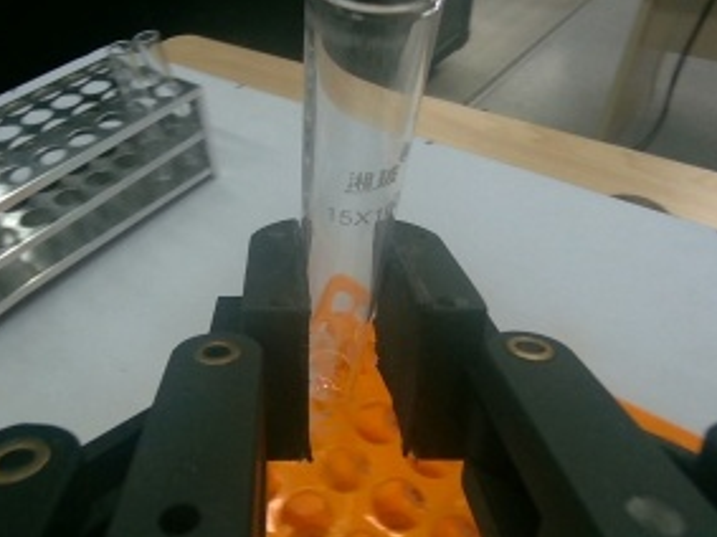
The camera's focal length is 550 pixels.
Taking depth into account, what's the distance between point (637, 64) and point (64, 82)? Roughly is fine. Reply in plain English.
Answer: The 3D distance between point (637, 64) and point (64, 82) comes to 145 cm.
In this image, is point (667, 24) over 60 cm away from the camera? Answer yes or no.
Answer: yes
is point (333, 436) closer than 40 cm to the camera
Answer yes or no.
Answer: yes
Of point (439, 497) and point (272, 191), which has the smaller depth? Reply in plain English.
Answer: In the depth comparison of point (439, 497) and point (272, 191), the closer one is point (439, 497).
